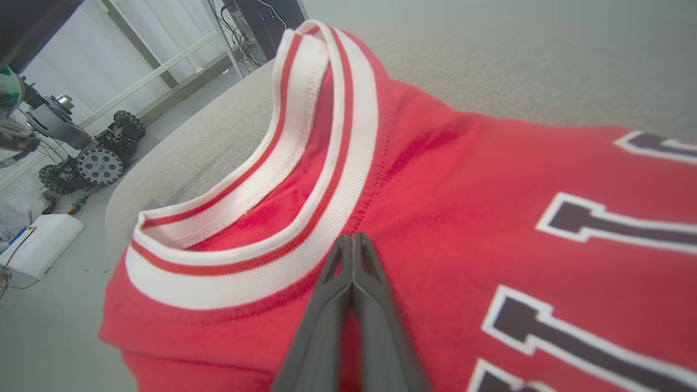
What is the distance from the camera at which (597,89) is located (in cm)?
14.1

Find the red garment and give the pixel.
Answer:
(462, 190)

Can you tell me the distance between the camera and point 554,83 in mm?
158
